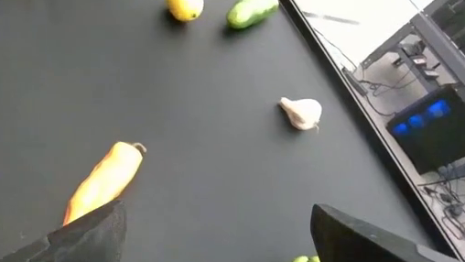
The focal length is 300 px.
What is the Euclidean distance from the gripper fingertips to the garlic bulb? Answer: Around 38.2cm
